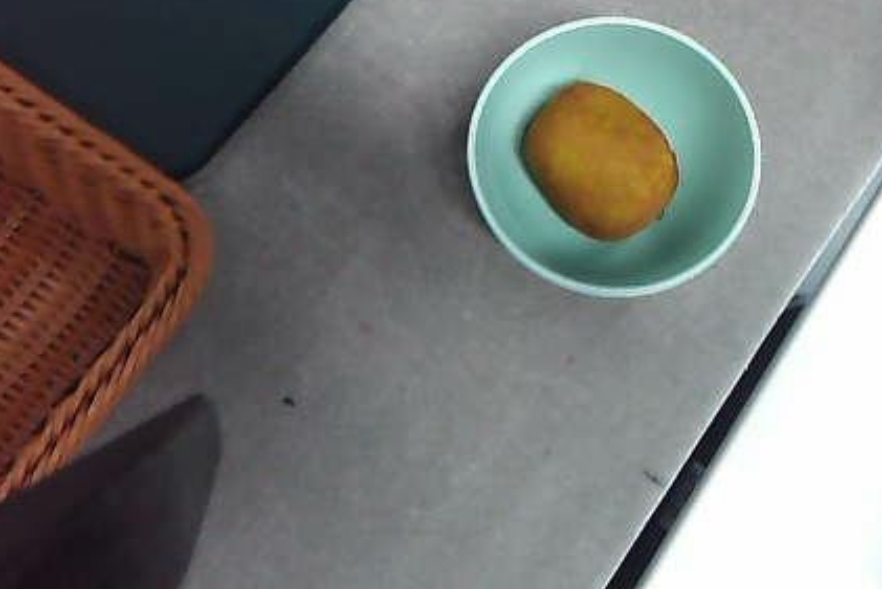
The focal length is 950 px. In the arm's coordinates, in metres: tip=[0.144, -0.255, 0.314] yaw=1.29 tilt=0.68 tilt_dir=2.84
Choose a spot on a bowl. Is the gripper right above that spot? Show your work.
Bowl: at (650, 61)
Where the gripper would land: (572, 480)
Gap right in the image: about 0.035 m
Gap up in the image: about 0.174 m
Image right, in the arm's axes = (cos(yaw), sin(yaw)) = (cos(1.29), sin(1.29)) = (0.277, 0.961)
Image up, in the arm's axes = (-sin(yaw), cos(yaw)) = (-0.961, 0.277)
Move = gap right * image right + gap up * image up = 0.035 * (0.277, 0.961) + 0.174 * (-0.961, 0.277) = (-0.158, 0.082) m
New position = tip + move = (0.144, -0.255) + (-0.158, 0.082) = (-0.014, -0.173) m
Distance to move = sqrt((-0.158)^2 + 0.082^2) = 0.178 m
Lined up (within 0.02 m)? 0.178 >= 0.02, so no
